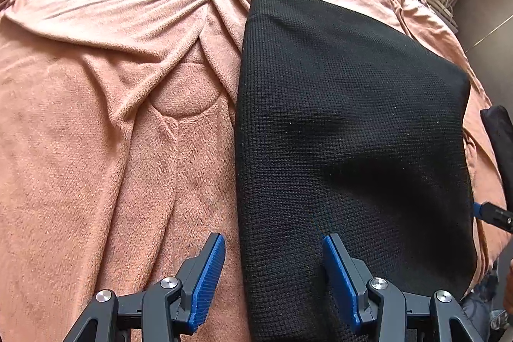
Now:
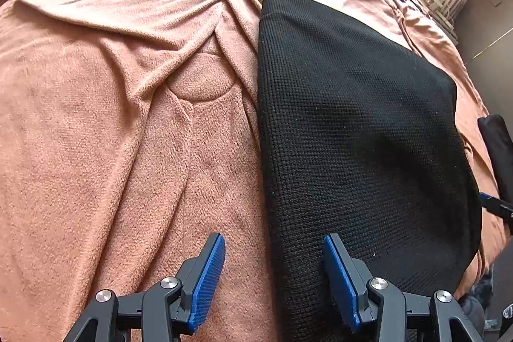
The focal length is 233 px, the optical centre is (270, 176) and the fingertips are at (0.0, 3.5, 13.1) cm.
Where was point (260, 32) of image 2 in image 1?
[245, 36]
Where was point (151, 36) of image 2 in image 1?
[132, 49]
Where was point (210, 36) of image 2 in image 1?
[194, 43]
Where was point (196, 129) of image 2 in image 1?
[181, 148]
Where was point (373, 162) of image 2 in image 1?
[362, 173]
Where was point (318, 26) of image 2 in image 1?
[307, 25]
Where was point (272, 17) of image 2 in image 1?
[257, 19]
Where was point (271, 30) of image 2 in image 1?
[256, 33]
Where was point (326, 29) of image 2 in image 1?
[317, 28]
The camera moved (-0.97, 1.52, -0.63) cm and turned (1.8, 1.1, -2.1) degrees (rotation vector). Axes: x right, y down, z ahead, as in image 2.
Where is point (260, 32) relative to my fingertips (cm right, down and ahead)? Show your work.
Same point in image 1: (245, 36)
Lens distortion: significant, but it mostly cancels in the depth
With the camera's turn undone = (245, 36) rotated by (-1.8, -1.1, 2.1) degrees = (246, 45)
Shift in x = 246 − 260 = -14 px
Pixels from centre = 246 − 270 = -24 px
Depth = (focal length × move right − pixels from centre × move ahead) ÷ shift = (233 × (-0.97) − (-24) × (-0.63)) ÷ (-14) = (-226.01 − 15.12) ÷ (-14) = -241.13 ÷ (-14) = 17.2 cm
Right of the camera ≈ -0.9 cm
Down from the camera ≈ -12.4 cm
Offset = (right, down, depth) − fingertips = (-0.9, -12.4, 17.2) − (0.0, 3.5, 13.1) = (-0.9, -15.9, 4.1) cm
Between the fingers? no
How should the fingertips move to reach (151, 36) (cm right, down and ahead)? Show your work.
Same point in image 1: (132, 49)
Lens distortion: too large to triangulate
Estimated depth ≈ 14.8 cm
Right of the camera ≈ -9.9 cm
Down from the camera ≈ -11.7 cm
Offset = (right, down, depth) − fingertips = (-9.9, -11.7, 14.8) − (0.0, 3.5, 13.1) = (-9.9, -15.2, 1.7) cm
Between the fingers? no
